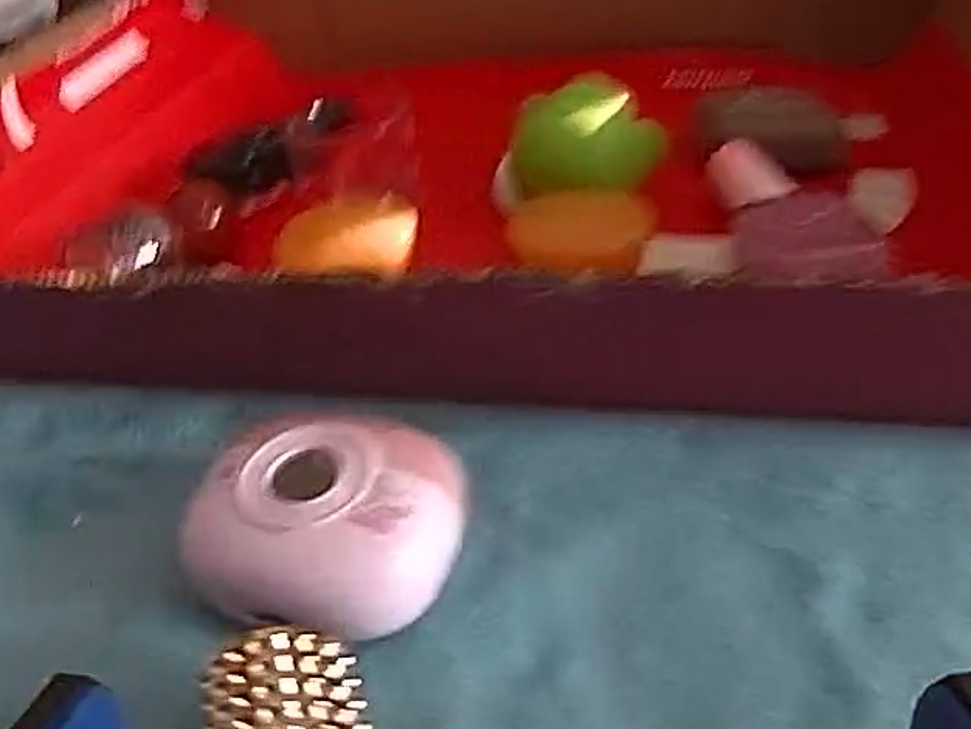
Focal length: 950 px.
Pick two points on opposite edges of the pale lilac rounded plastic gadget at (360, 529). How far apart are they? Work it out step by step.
Physical size ≈ 5.1 cm
Edge pixels: (190, 496), (461, 549)
Size in pixels = sqrt((461 - 190)^2 + (549 - 496)^2) = 276 px
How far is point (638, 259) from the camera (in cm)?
23.7
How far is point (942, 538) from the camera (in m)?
0.17
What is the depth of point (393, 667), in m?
0.16
